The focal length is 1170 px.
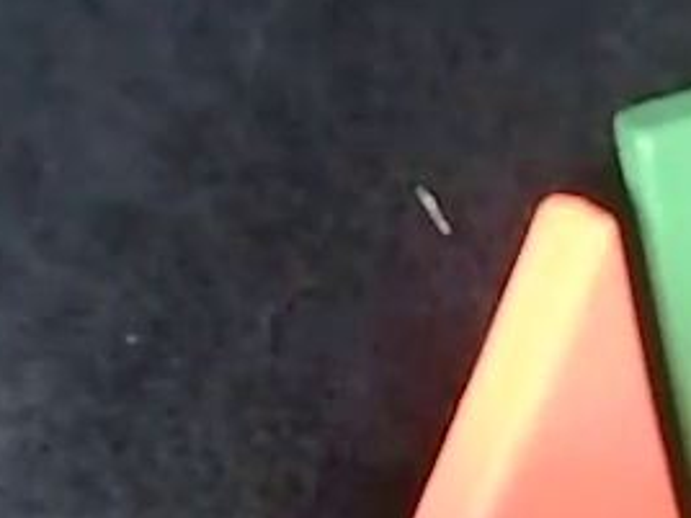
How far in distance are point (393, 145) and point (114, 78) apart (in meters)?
0.025

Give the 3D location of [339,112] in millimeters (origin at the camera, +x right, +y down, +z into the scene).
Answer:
(0, -13, 110)

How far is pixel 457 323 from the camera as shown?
0.119 meters

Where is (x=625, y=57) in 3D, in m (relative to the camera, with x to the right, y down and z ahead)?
(0.025, -0.018, 0.107)

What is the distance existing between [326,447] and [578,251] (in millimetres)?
35

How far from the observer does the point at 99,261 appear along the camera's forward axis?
0.117 meters

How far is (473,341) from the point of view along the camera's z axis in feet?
0.393

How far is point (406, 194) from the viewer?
0.113 metres

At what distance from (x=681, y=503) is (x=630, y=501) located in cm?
1.1

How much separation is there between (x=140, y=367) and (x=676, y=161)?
5.6cm

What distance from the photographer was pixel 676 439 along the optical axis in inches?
4.84

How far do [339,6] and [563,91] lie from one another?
2.2 centimetres

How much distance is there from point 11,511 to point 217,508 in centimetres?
2.1

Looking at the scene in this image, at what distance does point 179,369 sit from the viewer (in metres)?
0.121

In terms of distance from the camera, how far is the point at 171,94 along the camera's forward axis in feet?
0.363

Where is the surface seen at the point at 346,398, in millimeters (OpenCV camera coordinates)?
(0, 14, 122)

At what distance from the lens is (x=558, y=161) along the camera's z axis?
0.367ft

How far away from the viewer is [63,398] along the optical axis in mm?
122
